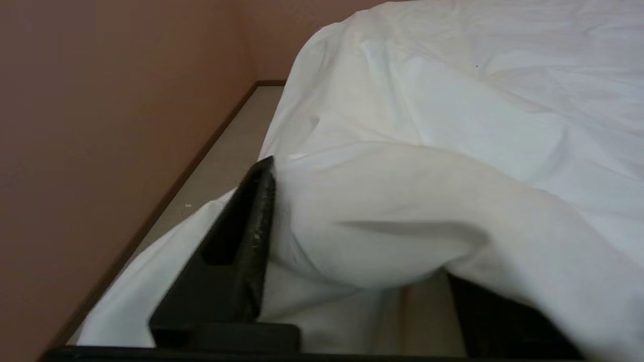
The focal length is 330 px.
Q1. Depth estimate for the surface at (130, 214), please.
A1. 123.6 cm

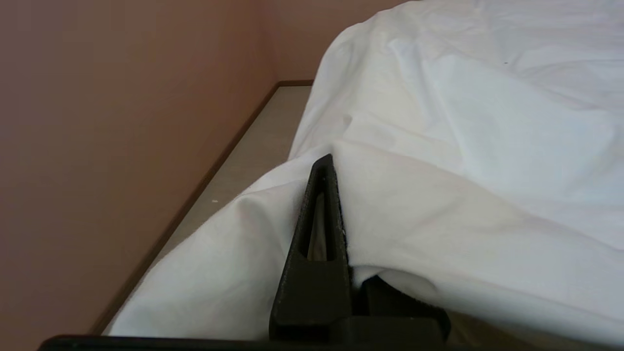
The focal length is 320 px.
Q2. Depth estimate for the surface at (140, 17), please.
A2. 109.8 cm

